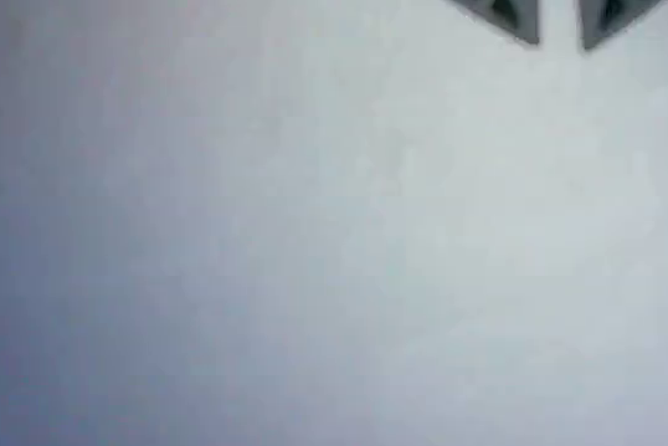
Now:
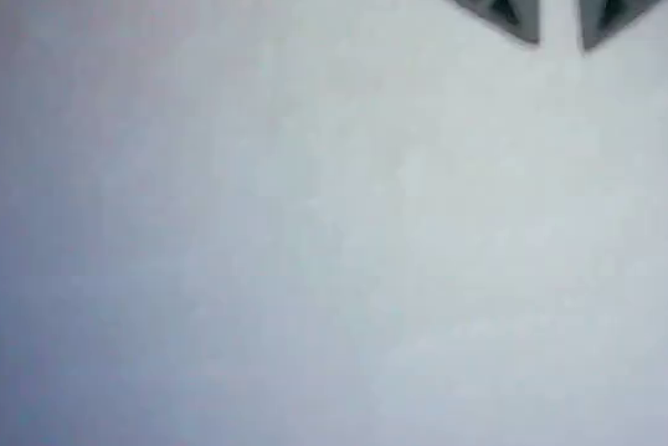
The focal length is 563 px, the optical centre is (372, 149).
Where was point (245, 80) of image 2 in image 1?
[246, 81]
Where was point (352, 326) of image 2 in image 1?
[353, 326]
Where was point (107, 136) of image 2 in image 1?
[109, 137]
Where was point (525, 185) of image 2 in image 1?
[526, 186]
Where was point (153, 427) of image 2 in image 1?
[156, 428]
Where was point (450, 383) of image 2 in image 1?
[451, 383]
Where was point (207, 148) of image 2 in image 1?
[209, 149]
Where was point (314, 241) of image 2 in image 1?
[316, 242]
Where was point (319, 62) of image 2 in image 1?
[320, 63]
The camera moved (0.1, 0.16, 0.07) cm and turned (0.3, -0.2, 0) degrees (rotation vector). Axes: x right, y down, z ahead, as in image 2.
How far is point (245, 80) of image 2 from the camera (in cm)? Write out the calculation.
In image 1: (246, 81)
Lens distortion: small
Without the rotation = (246, 81) rotated by (-0.3, 0.2, 0) degrees = (248, 84)
Disparity in y = 84 - 80 = 4 px, too small to triangulate
Estimated depth ≈ 20.9 cm
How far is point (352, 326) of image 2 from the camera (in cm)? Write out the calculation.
In image 1: (353, 326)
Lens distortion: small
Without the rotation = (353, 326) rotated by (-0.3, 0.2, 0) degrees = (355, 329)
Disparity in x = 355 - 352 = 3 px, too small to triangulate
Estimated depth ≈ 16.9 cm
